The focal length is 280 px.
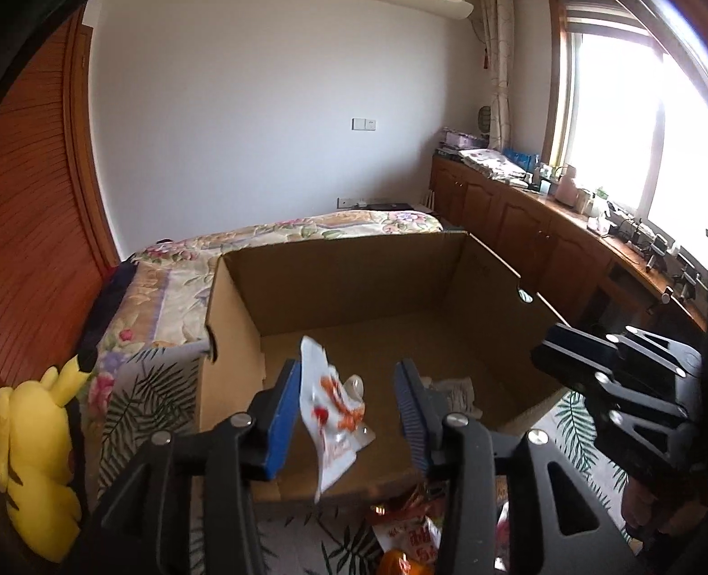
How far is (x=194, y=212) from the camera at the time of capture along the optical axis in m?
1.668

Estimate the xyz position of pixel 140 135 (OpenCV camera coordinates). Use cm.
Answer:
(-137.4, -100.3, 118.7)

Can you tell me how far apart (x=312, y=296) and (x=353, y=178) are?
178.9 centimetres

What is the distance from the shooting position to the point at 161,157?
1.347m

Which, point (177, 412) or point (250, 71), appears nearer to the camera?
point (177, 412)

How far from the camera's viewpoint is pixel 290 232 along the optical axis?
1.139 meters

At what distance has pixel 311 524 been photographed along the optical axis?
0.550 ft

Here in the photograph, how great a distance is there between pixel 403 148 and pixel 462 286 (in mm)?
1856

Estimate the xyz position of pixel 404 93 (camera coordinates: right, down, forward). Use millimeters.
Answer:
(365, -1385, 1607)

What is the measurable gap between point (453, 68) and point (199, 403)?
7.867 ft

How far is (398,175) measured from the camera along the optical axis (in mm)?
2007

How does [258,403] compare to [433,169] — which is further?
[433,169]

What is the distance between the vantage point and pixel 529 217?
4.087ft

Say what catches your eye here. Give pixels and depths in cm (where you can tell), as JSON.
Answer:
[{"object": "yellow plush toy", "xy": [33, 465]}, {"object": "open cardboard box", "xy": [353, 276], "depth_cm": 32.7}, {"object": "white snack bag", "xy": [452, 391]}]

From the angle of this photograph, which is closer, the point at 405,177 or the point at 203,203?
the point at 203,203

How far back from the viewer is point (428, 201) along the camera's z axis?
2175 millimetres

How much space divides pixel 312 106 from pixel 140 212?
140.6cm

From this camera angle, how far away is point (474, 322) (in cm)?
34.1
